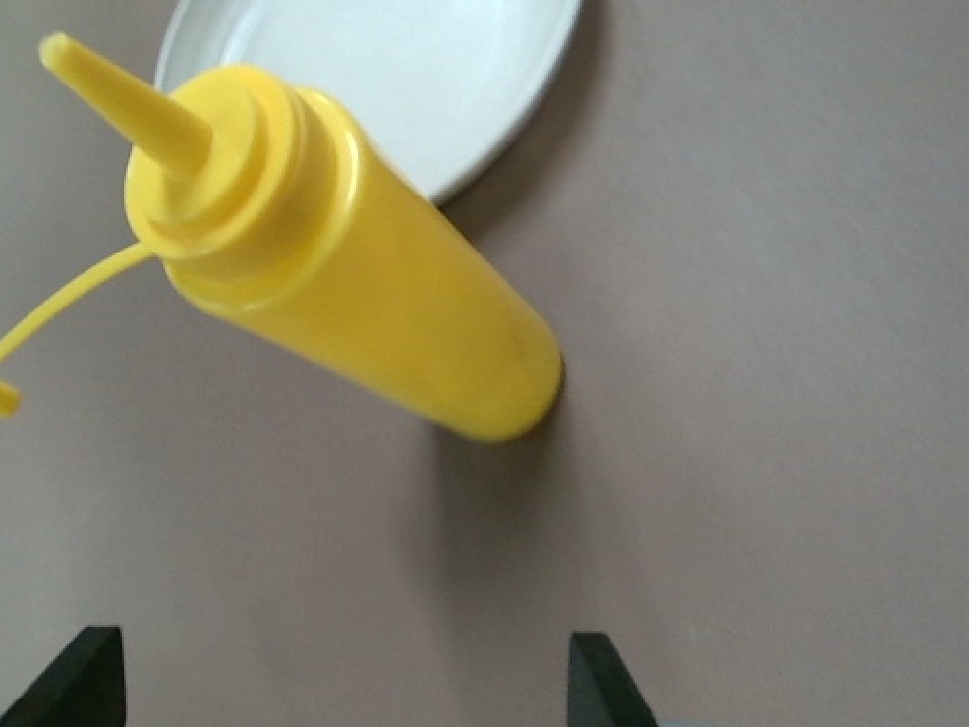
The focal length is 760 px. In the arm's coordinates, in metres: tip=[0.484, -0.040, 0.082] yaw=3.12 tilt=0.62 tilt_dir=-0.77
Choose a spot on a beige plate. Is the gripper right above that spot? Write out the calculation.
Beige plate: at (419, 16)
Spot straight below the gripper: (500, 631)
Offset right in the image ≈ -0.019 m
Offset up in the image ≈ 0.238 m
Image right, in the arm's axes = (cos(yaw), sin(yaw)) = (cos(3.12), sin(3.12)) = (-1.000, 0.022)
Image up, in the arm's axes = (-sin(yaw), cos(yaw)) = (-0.022, -1.000)
Move = offset right · image right + offset up · image up = -0.019 · (-1.000, 0.022) + 0.238 · (-0.022, -1.000) = (0.014, -0.238) m
Goal = tip + move = (0.484, -0.040) + (0.014, -0.238) = (0.498, -0.278) m
Length of the move = √(0.014² + (-0.238)²) = 0.238 m
Lined up (within 0.02 m)? 0.238 ≥ 0.02, so no
